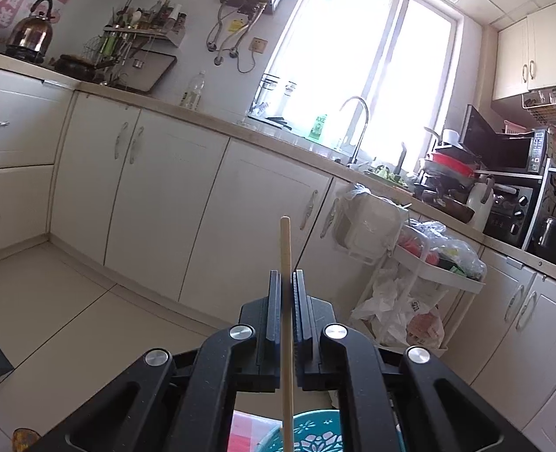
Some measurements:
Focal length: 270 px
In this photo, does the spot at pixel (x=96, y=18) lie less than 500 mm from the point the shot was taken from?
nope
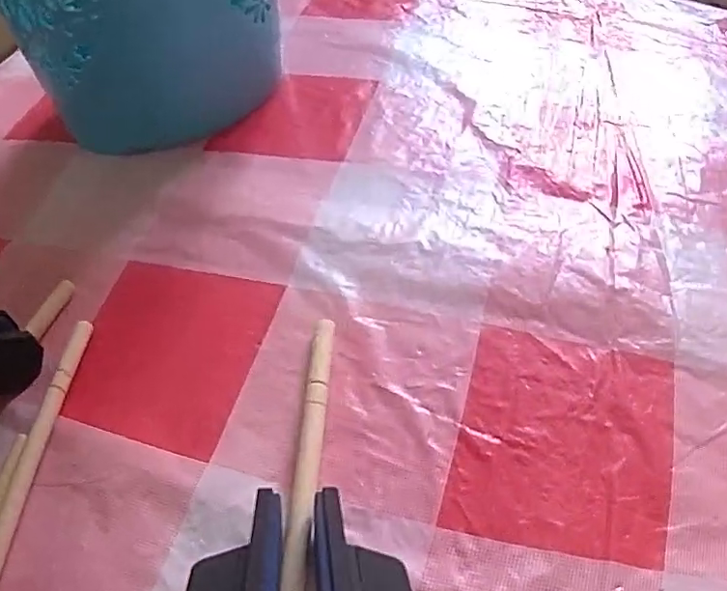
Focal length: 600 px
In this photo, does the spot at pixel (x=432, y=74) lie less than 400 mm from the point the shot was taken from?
yep
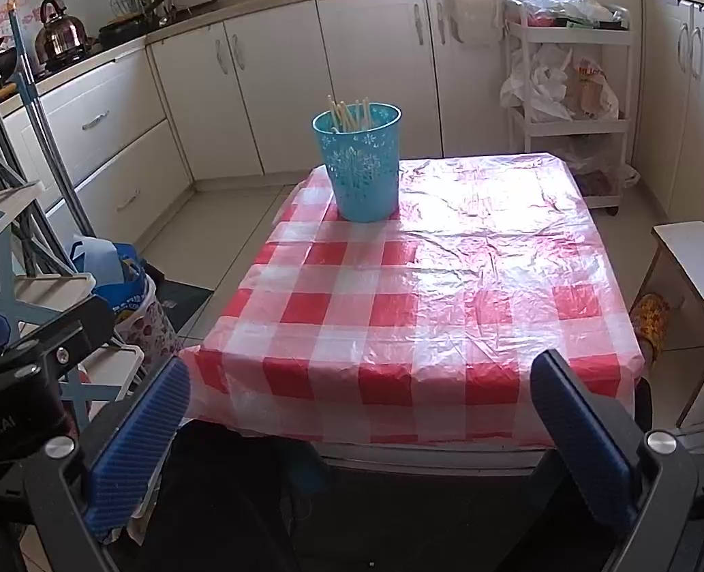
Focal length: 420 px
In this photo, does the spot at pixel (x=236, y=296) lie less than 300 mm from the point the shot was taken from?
nope
